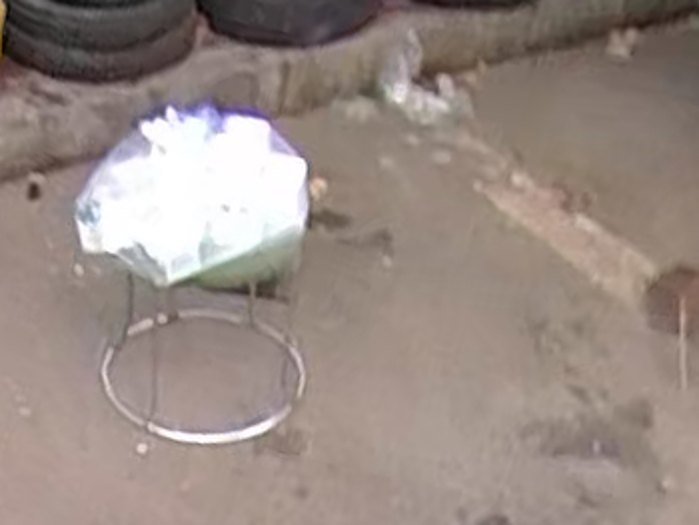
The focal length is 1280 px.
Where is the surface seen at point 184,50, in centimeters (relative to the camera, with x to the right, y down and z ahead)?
(-35.3, -45.0, 276.2)

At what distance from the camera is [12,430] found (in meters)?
2.029

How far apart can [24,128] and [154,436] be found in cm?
73.5

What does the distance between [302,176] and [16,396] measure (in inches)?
23.74

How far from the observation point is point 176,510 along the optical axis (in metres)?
1.923

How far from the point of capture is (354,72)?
2775 mm

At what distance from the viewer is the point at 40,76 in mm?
2470

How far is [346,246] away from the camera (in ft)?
8.336

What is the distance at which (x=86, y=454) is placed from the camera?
2.011m

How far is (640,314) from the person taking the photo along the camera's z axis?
2414 mm

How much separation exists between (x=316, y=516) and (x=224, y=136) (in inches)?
22.90

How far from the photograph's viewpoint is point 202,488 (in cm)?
197.3

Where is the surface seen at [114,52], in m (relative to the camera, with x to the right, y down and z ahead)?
(-0.467, -0.417, 2.557)

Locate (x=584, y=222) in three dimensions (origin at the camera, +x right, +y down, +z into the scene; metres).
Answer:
(0.461, -0.075, 2.671)

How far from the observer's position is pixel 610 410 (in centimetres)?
222.4
